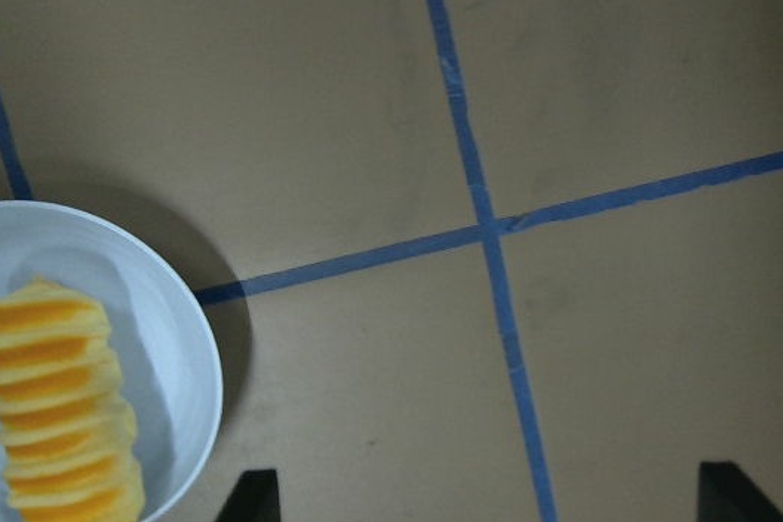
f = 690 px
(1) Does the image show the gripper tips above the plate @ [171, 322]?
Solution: Nope.
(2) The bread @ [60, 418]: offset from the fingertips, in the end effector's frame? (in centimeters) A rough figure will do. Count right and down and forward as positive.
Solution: [-20, 6, 18]
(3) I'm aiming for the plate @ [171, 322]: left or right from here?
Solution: left
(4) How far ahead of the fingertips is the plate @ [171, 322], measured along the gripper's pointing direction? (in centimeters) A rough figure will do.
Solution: 23
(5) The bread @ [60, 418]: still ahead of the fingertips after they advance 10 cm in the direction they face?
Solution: Yep.
